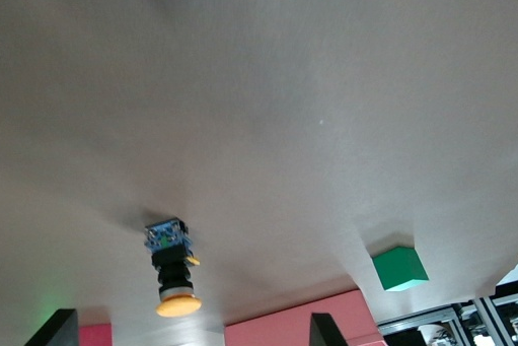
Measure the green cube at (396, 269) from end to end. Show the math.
Physical size ≈ 6.3 cm
Edges: (380, 277), (420, 260)
Apparent size = √((420 − 380)² + (277 − 260)²) = 43 px
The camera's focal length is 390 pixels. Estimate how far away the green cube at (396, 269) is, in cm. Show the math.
Distance from the camera = focal length × physical size / apparent size = 390 × 6.3 / 43 = 57.1 cm
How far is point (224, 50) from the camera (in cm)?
19.3
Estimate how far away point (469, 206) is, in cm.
47.4
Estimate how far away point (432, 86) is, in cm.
25.0
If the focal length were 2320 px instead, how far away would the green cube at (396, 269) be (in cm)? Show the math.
Distance from the camera = focal length × physical size / apparent size = 2320 × 6.3 / 43 = 339.9 cm
